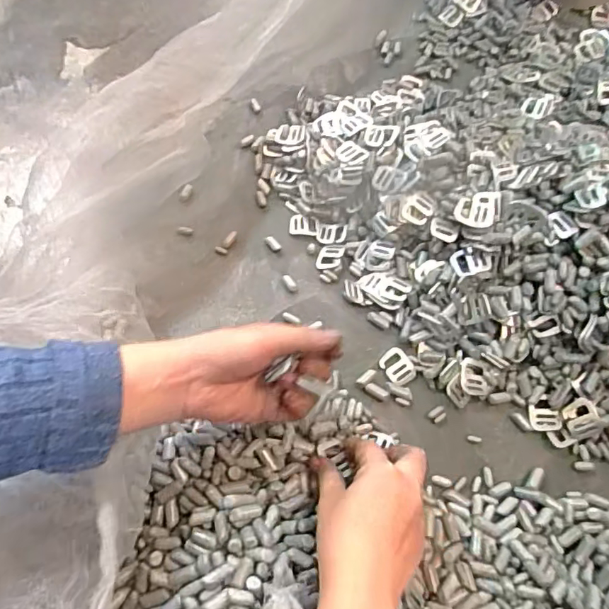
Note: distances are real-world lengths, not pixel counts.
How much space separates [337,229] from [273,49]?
0.946ft

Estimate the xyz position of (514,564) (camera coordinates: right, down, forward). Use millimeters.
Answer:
(164, 202, 395)

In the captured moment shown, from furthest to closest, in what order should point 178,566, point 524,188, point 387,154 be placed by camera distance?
1. point 387,154
2. point 524,188
3. point 178,566

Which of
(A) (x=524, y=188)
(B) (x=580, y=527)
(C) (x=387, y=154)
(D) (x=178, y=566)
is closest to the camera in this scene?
(D) (x=178, y=566)

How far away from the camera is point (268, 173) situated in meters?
0.563

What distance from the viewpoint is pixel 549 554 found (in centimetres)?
40.0

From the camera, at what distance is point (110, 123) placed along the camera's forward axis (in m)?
0.447

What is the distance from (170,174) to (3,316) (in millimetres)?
189

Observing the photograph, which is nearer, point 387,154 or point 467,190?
point 467,190

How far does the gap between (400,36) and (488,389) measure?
1.532 feet

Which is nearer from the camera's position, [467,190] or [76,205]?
[76,205]

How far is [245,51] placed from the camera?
510mm

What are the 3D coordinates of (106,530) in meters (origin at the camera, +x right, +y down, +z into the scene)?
(-0.117, 0.134, 0.299)

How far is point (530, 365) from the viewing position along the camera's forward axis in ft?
1.487

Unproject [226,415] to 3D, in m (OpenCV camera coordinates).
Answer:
(-0.053, 0.076, 0.347)

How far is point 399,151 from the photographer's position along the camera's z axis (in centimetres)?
50.9

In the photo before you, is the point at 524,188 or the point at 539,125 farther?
the point at 539,125

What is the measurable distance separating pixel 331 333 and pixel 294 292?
6.22 inches

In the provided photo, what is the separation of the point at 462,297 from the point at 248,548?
27.9cm

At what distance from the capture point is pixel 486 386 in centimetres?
45.8

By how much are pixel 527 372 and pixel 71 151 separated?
0.446m

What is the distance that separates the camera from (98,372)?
0.305m

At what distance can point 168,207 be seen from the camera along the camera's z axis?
1.767 ft
